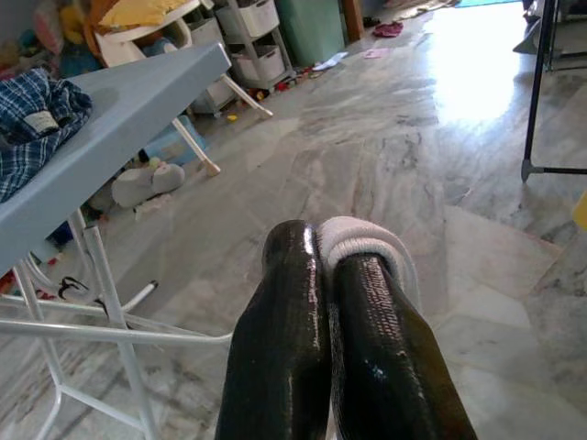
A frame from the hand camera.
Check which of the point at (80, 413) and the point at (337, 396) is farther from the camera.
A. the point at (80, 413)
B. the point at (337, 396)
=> A.
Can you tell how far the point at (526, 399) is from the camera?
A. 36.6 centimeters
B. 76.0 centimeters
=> B.
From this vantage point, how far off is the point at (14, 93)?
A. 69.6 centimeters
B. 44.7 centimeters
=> B.
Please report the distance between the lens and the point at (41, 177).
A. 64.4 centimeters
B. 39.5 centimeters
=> B.
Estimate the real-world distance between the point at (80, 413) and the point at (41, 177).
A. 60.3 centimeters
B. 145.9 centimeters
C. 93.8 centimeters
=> C.
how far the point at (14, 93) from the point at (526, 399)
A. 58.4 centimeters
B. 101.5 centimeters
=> B.
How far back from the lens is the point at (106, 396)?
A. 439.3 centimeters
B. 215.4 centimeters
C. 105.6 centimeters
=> C.
